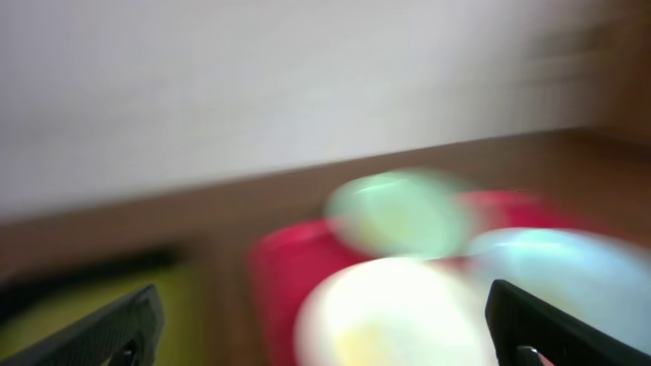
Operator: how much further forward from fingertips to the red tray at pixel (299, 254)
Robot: 10.0 inches.
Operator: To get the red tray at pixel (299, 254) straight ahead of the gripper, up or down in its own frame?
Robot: Down.
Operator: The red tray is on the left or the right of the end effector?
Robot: Left.
